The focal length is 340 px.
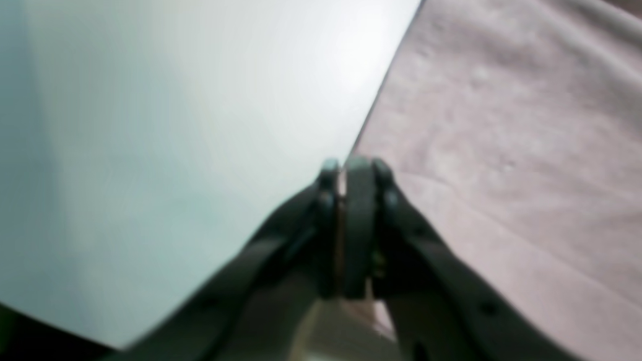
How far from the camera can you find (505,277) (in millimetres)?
168

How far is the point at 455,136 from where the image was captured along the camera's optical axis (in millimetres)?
169

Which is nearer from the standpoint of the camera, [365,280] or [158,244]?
[365,280]

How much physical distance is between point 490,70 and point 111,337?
217 millimetres

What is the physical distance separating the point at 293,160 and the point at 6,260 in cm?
12.1

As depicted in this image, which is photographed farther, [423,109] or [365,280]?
[423,109]

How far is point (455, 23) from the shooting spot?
0.170 m

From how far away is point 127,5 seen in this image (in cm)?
15.1

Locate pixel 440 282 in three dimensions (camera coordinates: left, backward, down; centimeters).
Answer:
(-2.5, -6.7, 2.1)

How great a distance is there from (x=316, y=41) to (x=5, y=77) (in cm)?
12.6

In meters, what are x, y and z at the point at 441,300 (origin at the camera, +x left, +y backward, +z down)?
(-0.025, -0.066, 0.025)

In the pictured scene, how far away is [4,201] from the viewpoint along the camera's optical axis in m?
0.142

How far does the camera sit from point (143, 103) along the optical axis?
0.488 feet

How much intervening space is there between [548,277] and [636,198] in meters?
0.070

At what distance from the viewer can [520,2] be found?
0.174 meters

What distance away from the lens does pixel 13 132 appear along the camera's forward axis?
144 millimetres

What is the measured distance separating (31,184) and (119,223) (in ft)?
0.118

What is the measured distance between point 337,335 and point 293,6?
0.498 feet

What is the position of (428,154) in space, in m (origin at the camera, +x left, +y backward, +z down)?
(-0.054, -0.165, -0.013)

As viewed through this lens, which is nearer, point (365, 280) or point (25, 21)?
point (365, 280)

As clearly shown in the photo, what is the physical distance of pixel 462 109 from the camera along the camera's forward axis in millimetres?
170
